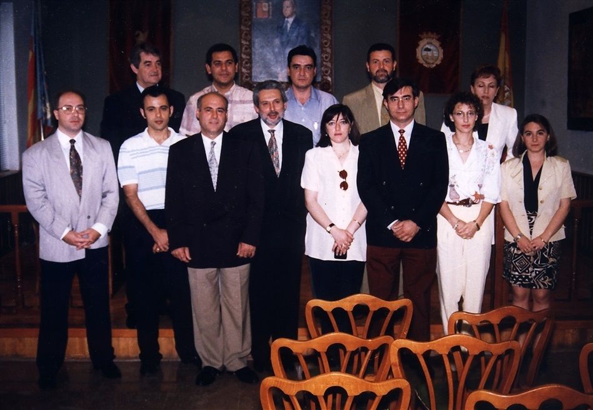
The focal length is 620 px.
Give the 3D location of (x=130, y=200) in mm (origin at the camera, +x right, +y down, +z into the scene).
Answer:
(-970, -24, 3654)

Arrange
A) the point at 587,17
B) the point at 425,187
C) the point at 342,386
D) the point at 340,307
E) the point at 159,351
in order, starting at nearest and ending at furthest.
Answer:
1. the point at 342,386
2. the point at 340,307
3. the point at 425,187
4. the point at 159,351
5. the point at 587,17

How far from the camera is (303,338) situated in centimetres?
428

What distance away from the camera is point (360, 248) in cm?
363

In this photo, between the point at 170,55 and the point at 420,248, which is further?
the point at 170,55

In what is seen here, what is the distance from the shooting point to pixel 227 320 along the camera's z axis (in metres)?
3.65

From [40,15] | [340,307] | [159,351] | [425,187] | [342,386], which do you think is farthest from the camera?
[40,15]

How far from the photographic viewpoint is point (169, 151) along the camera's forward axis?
11.8 ft

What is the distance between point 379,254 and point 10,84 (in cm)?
505

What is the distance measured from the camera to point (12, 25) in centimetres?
664

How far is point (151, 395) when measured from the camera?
3.61m

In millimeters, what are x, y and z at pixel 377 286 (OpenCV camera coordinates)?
(468, 470, 3594)

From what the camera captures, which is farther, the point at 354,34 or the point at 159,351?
the point at 354,34

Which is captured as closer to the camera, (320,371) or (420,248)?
(320,371)

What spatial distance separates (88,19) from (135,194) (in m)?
4.88

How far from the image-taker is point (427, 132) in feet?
11.5

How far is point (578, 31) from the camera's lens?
6465 millimetres

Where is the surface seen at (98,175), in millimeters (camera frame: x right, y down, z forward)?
(-1149, -172, 3621)

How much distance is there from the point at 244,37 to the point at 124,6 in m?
1.52

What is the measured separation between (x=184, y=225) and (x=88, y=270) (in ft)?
2.10

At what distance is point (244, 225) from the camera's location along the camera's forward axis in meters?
3.60

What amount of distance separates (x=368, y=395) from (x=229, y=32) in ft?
20.4

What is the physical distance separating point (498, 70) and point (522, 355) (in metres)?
2.19
